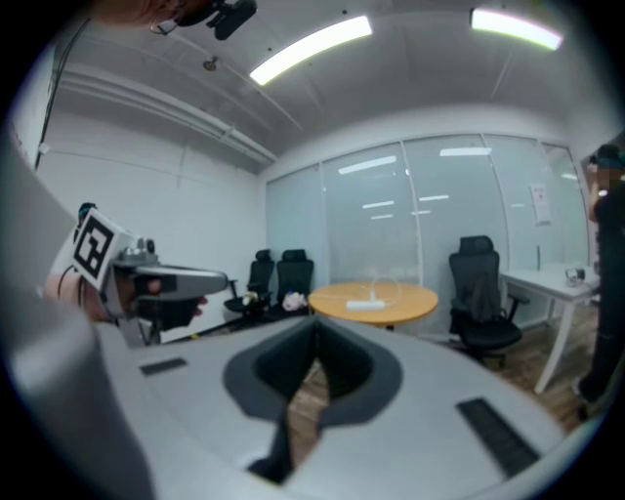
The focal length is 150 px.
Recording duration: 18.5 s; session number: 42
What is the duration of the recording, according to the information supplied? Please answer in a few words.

18.5 s

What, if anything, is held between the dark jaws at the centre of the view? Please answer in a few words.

Nothing

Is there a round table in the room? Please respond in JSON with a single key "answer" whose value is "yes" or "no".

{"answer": "yes"}

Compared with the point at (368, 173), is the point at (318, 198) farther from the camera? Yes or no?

Yes.

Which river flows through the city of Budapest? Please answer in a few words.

The Danube

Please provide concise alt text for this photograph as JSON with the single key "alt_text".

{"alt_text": "Fisheye view past a gripper into an office room with a round wooden table, black office chairs and glass partition panels."}

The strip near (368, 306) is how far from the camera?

0.78 metres.

